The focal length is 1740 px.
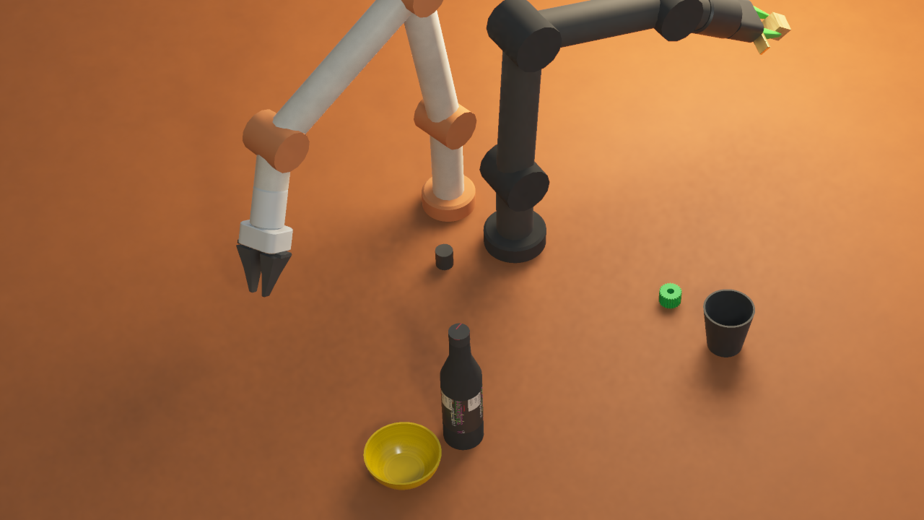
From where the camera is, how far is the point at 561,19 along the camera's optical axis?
252.6 centimetres

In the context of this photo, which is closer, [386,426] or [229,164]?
[386,426]

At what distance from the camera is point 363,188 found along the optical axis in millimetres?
2928

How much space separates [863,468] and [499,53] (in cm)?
106.9

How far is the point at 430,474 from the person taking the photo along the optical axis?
246.8 centimetres

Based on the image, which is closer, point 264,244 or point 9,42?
point 264,244

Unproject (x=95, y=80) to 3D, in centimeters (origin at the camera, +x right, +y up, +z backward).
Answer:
(-66.2, 32.4, -314.0)

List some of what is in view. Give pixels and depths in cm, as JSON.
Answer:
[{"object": "bowl", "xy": [402, 455], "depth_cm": 253.8}, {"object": "cube", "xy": [777, 24], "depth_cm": 281.4}]

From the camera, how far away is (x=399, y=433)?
2.54m

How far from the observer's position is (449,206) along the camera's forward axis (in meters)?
2.84

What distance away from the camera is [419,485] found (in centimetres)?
248.2

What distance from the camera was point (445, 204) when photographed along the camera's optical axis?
2847mm

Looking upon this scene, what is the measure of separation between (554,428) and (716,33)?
670 mm

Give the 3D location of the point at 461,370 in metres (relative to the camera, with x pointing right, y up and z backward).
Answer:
(-0.001, -0.155, -2.432)

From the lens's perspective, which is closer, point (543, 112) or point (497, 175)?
point (497, 175)

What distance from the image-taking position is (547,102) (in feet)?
10.06

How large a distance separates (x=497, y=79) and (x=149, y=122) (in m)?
0.62

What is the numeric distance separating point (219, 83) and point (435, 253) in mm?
607
